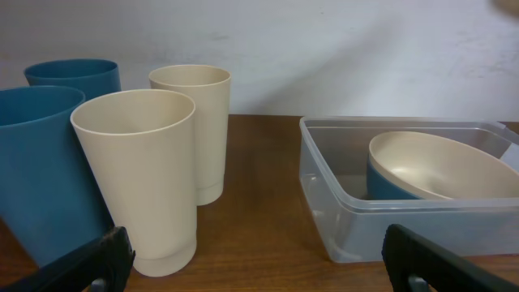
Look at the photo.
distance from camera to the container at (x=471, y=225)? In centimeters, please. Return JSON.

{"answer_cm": 25.9}

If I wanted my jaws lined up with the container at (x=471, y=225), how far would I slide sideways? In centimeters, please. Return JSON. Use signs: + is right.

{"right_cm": 21.1}

